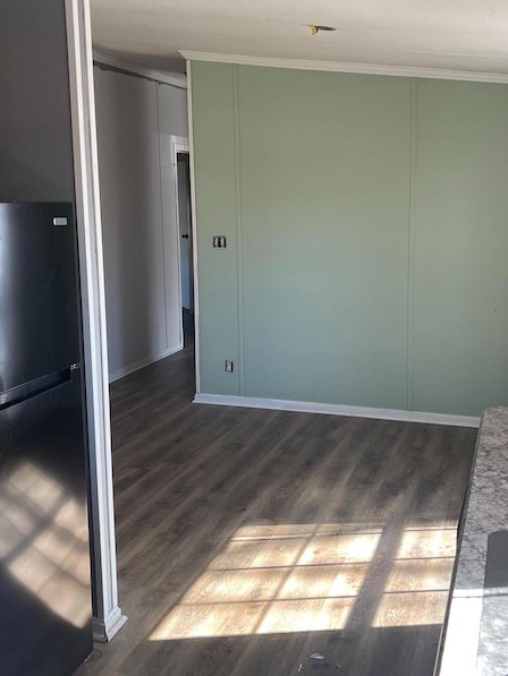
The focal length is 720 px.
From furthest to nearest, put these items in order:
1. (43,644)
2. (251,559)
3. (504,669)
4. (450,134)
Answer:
(450,134)
(251,559)
(43,644)
(504,669)

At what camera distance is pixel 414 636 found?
2.77 meters

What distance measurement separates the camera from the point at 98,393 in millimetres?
2602

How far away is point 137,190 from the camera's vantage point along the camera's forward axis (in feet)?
21.3

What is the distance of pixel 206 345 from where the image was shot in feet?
18.6

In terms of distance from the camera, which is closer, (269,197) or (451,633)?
(451,633)

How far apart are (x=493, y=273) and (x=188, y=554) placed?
2852 mm

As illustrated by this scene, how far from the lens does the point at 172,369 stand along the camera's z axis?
264 inches

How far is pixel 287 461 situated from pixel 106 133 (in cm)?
319

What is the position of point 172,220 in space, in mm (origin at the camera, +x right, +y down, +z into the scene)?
(-821, -1196, 7210)

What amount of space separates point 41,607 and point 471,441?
10.7 ft

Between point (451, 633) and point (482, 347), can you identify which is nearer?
point (451, 633)

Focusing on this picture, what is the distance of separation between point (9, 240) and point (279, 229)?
135 inches

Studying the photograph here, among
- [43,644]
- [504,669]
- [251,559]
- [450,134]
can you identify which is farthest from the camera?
[450,134]

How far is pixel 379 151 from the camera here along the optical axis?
4992mm

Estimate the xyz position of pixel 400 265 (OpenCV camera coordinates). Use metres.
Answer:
(1.05, -0.52, 5.10)

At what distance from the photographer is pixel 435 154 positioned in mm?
4876

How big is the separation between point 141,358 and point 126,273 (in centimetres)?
86

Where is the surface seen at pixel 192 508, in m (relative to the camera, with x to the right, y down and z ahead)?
(-0.32, 0.90, 3.86)

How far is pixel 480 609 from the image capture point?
1262 millimetres

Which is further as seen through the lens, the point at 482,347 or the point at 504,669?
the point at 482,347

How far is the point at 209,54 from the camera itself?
5.12m

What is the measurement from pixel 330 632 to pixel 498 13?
2.48m
